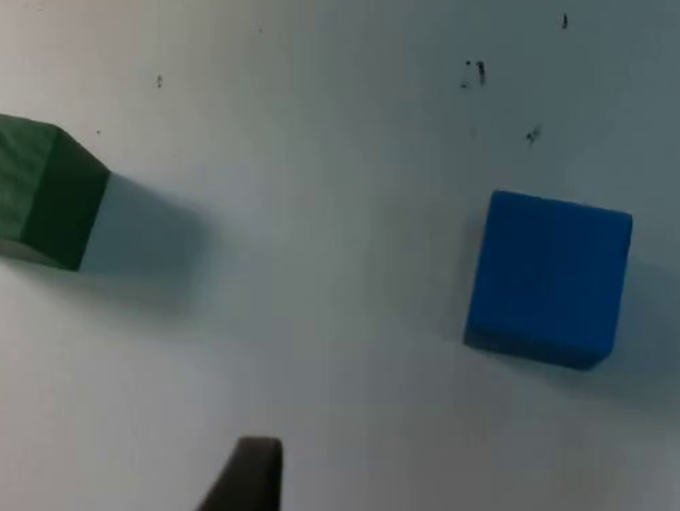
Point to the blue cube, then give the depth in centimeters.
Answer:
(549,278), 29.0 centimeters

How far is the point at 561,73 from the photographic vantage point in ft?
1.196

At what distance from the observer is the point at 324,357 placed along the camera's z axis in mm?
343

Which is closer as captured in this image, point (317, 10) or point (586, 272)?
point (586, 272)

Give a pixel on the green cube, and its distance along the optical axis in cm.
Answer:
[7, 187], 32.5 cm

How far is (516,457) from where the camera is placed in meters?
0.322

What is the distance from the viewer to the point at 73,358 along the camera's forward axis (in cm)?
35.7

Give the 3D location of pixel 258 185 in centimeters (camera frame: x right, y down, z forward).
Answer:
(-3.6, -3.1, 36.8)

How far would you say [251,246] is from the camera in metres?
0.360

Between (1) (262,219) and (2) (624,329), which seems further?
(1) (262,219)

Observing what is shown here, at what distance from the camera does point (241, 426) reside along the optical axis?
0.339 m

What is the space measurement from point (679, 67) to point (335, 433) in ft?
0.687

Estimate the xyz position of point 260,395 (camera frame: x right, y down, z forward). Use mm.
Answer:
(-33, 58, 342)

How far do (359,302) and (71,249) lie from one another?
12.7 cm

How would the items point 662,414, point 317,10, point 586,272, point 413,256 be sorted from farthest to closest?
1. point 317,10
2. point 413,256
3. point 662,414
4. point 586,272

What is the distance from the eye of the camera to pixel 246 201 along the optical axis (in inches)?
14.43

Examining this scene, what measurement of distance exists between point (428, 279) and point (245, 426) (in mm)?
97

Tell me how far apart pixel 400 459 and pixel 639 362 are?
10.0 centimetres

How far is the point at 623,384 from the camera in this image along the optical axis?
325 mm
